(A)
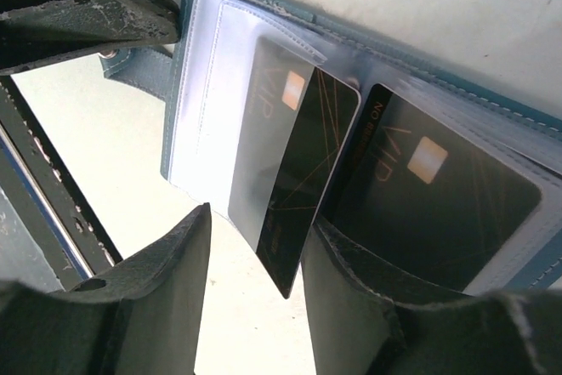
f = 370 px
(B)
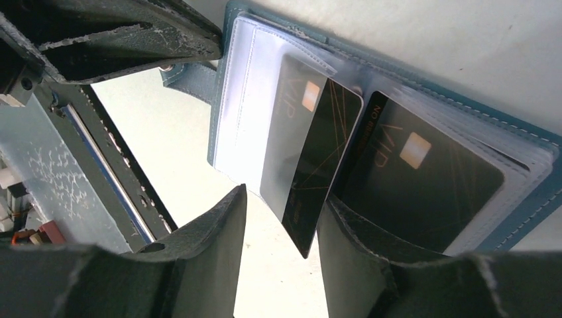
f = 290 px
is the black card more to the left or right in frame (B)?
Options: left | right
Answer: right
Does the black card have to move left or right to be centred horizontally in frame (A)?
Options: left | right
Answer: left
